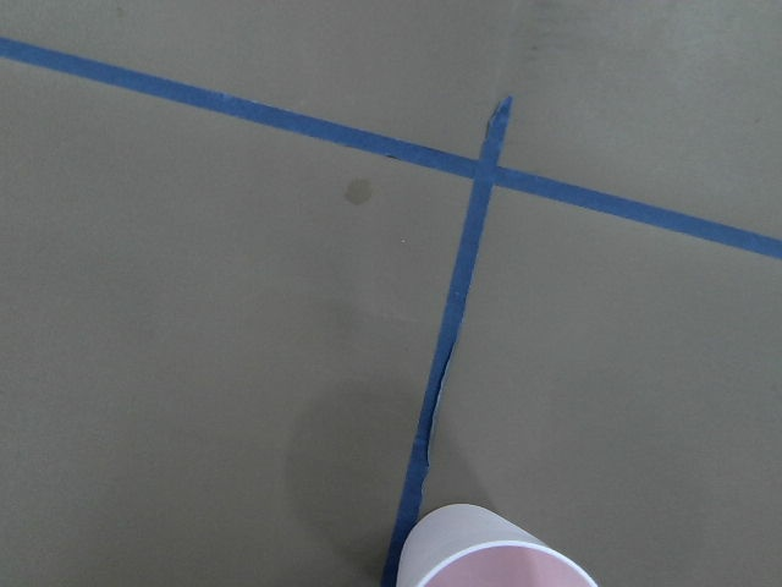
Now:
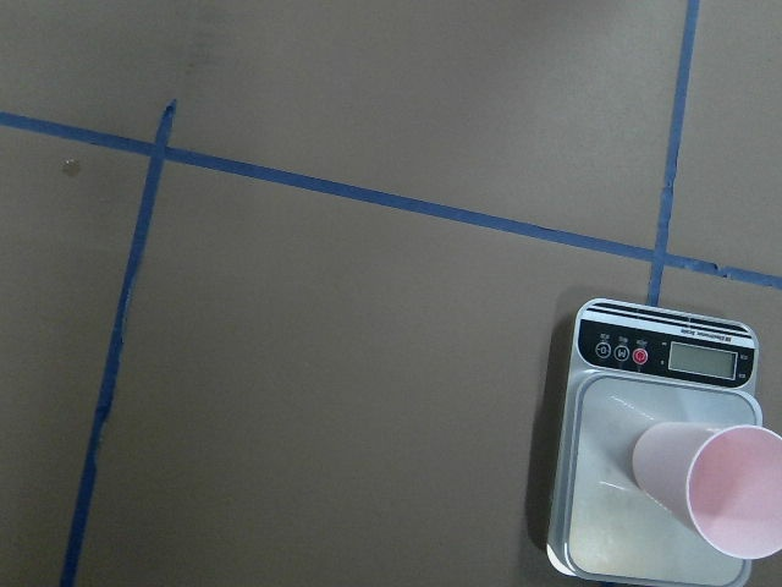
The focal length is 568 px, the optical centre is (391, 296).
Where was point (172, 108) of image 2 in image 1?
[506, 109]
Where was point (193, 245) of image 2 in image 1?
[535, 316]
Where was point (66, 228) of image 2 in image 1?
[349, 282]
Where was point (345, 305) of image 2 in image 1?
[753, 415]
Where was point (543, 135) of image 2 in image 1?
out of view
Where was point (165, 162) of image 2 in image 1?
[494, 188]
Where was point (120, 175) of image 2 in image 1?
[429, 206]
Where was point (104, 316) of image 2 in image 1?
[403, 420]
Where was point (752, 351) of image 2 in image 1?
out of view
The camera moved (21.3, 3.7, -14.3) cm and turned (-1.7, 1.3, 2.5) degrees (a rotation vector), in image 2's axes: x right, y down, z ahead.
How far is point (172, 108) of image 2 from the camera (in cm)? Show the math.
Match in image 1: (506, 109)
Lens distortion: small
Corrected for the turn = (506, 109) rotated by (1.7, -1.3, -2.5) degrees = (485, 86)
Disparity in x = 485 - 172 = 313 px
Pixels from centre = 485 - 391 = 94 px
Depth = (focal length × move right - pixels from centre × move ahead) / disparity = (568 × 21.3 - 94 × (-14.3)) / 313 = (12098.4 - (-1344.2)) / 313 = 13442.6 / 313 = 42.9 cm
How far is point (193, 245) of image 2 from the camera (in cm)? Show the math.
Match in image 1: (535, 316)
Lens distortion: small
Corrected for the turn = (535, 316) rotated by (1.7, -1.3, -2.5) degrees = (522, 293)
Disparity in x = 522 - 193 = 329 px
Pixels from centre = 522 - 391 = 131 px
Depth = (focal length × move right - pixels from centre × move ahead) / disparity = (568 × 21.3 - 131 × (-14.3)) / 329 = (12098.4 - (-1873.3)) / 329 = 13971.7 / 329 = 42.5 cm
